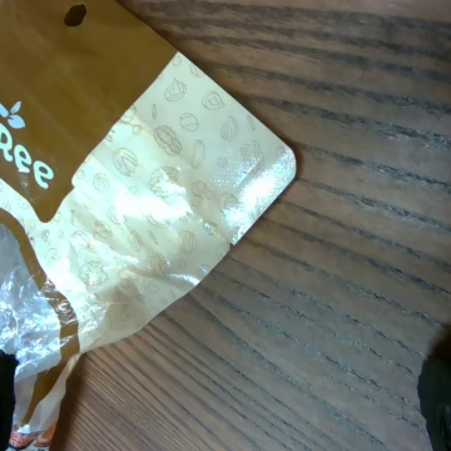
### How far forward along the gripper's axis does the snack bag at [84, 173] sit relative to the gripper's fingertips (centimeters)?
Approximately 3.5 centimeters.

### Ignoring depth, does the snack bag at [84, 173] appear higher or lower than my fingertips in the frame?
Higher.

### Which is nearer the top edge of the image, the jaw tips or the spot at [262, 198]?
The spot at [262, 198].

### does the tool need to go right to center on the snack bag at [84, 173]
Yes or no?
No.

